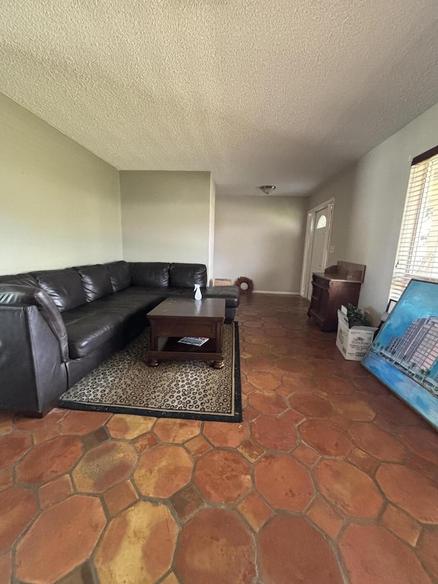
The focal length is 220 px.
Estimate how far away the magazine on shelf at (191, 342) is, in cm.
229.9
